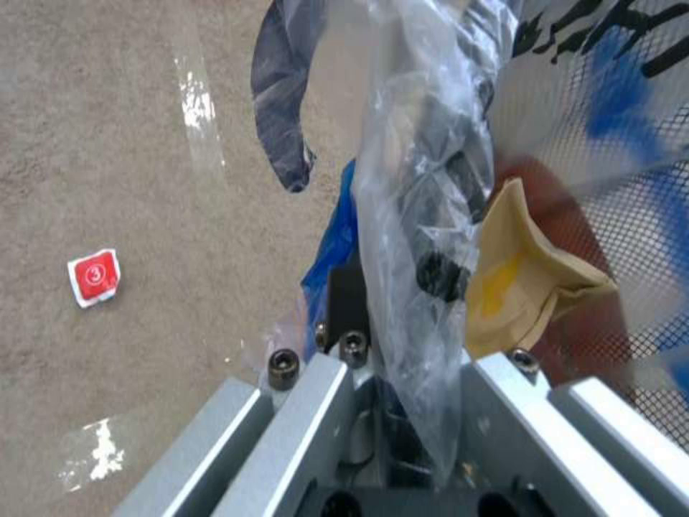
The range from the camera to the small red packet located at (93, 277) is 388 mm.
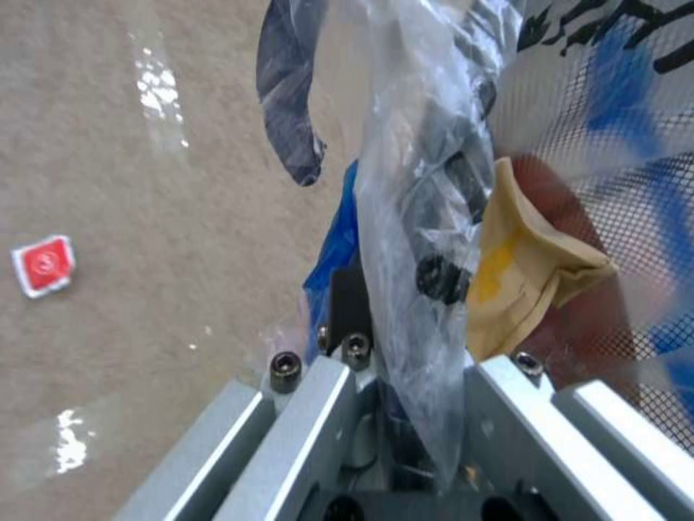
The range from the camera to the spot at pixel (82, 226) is 400 mm.
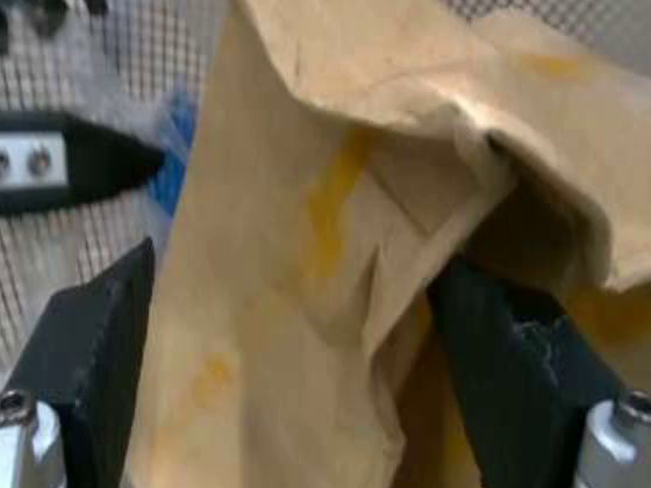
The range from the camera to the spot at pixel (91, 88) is 151 mm.
